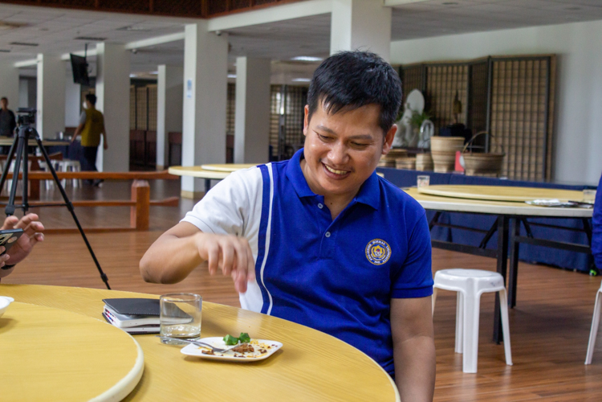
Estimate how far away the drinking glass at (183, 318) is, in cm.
121.3
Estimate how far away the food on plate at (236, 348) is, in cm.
111.6
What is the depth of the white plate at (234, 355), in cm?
111.2
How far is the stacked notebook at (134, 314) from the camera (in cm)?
125.9
